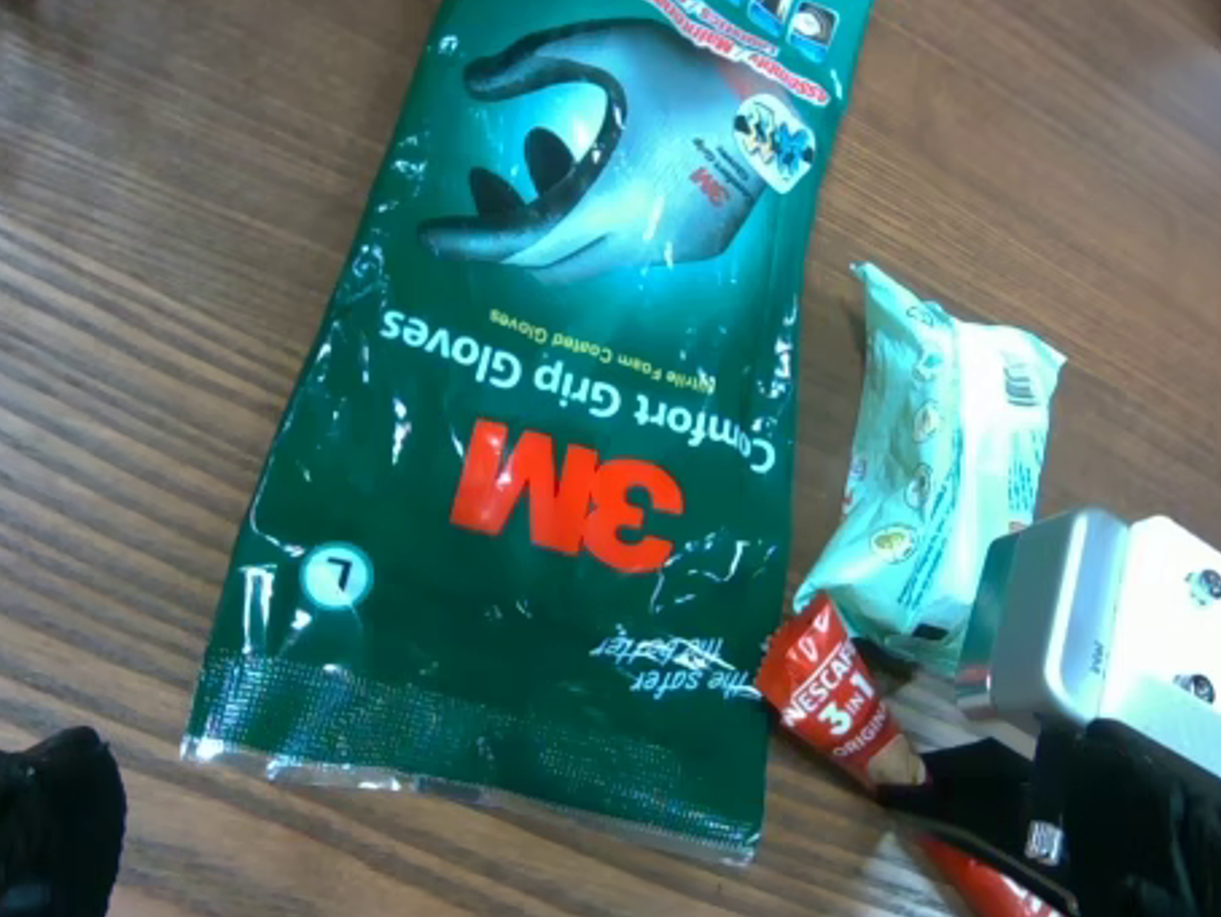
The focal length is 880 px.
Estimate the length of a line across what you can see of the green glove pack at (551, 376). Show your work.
Physical size ≈ 13.2 cm
Edge pixels: (321, 335), (794, 420)
Size in pixels = √((794 − 321)² + (420 − 335)²) = 481 px
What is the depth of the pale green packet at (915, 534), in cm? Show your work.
Physical size ≈ 10.2 cm
Edge pixels: (892, 651), (957, 321)
Size in pixels = √((957 − 892)² + (651 − 321)²) = 336 px
Depth = focal length × physical size / size in pixels = 880 × 10.2 / 336 = 26.7 cm
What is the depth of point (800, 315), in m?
0.287
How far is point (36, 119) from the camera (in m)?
0.212
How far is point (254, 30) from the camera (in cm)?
23.9
